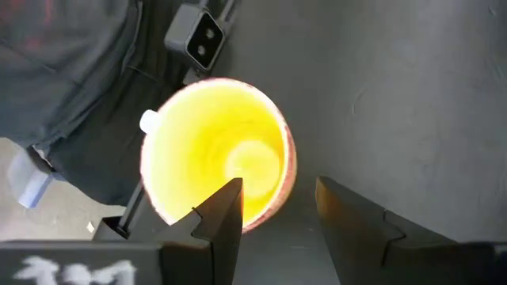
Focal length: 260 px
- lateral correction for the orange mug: 5.0 cm to the left
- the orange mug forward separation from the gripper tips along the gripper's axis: 5.4 cm
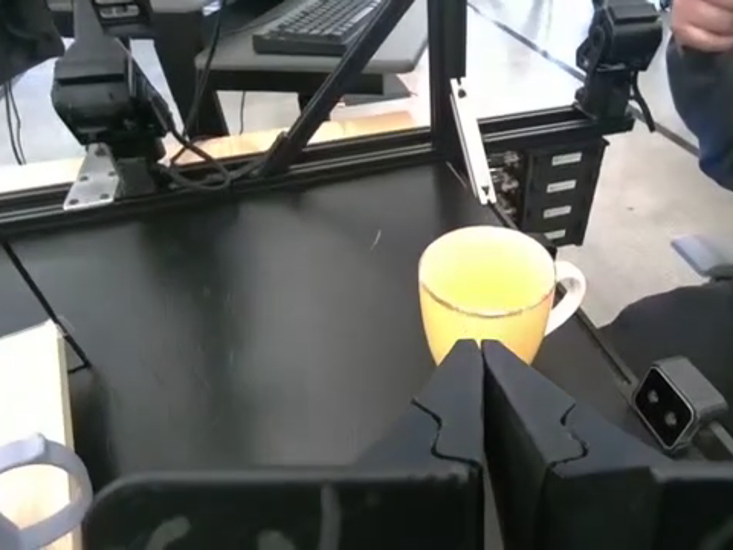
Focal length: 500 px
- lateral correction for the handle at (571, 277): 8.3 cm to the right
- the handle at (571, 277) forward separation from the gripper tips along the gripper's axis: 22.5 cm
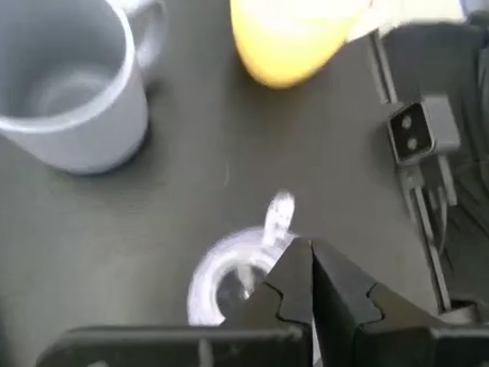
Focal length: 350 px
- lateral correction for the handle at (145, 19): 11.6 cm to the left
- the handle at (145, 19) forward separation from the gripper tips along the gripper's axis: 20.5 cm
